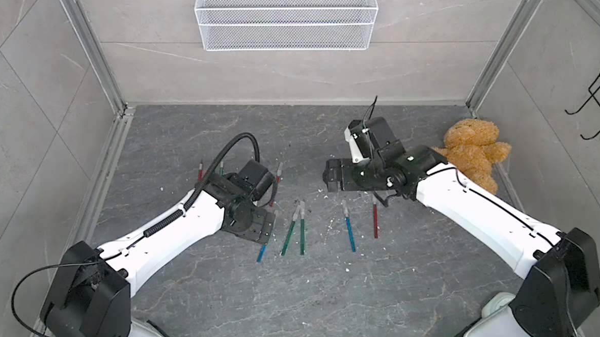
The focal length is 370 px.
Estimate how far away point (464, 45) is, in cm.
110.5
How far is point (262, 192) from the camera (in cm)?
69.0
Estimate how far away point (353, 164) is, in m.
0.75
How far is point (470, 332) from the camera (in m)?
0.64
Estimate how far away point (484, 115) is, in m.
1.26
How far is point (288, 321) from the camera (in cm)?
81.5
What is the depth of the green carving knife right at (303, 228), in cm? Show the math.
Physical span ≈ 13.8 cm
Edge pixels: (303, 201), (303, 254)
Apparent span = 254 - 201 = 53 px
Depth = focal length × physical span / apparent span = 370 × 13.8 / 53 = 96.3 cm
